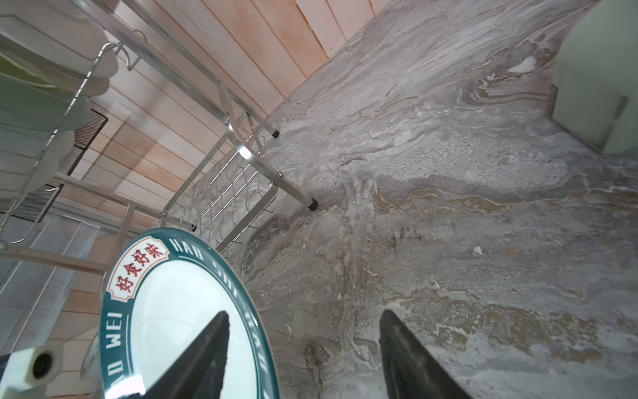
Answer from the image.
### Length of the straight line joining point 61,343 and point 76,62 (cm)? A rough figure will do. Answer in a sentence.
The vector from point 61,343 to point 76,62 has a length of 80cm.

### Looking at this photo, what's the depth of point 530,361 (cm)? A rough figure will do. Answer in a sentence.
From the look of it, point 530,361 is 15cm from the camera.

### distance from camera to point 559,309 (cm)? A rough figure will do. Answer in a sentence.
The image puts point 559,309 at a depth of 15cm.

